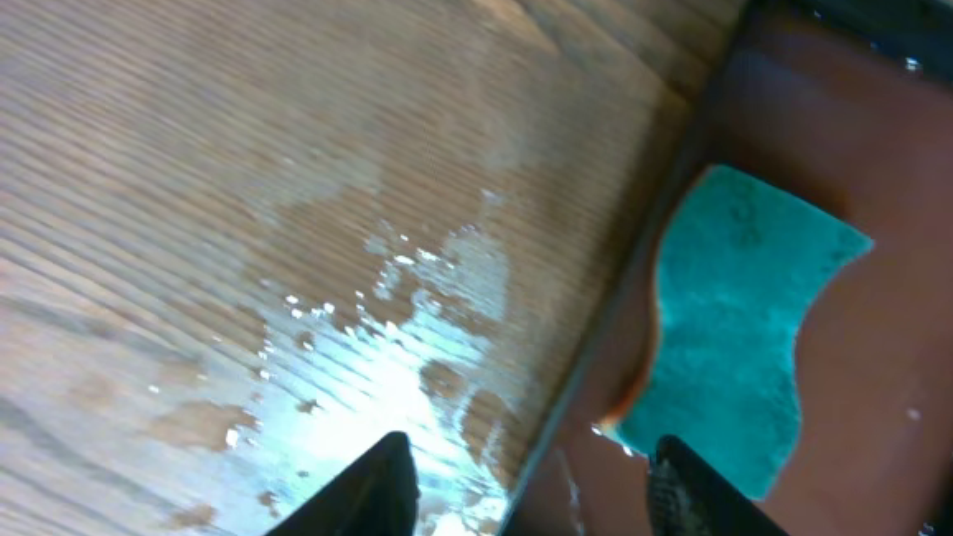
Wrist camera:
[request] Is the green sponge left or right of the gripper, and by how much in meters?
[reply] 0.083 metres to the right
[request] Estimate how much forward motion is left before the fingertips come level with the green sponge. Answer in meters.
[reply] 0.112 metres
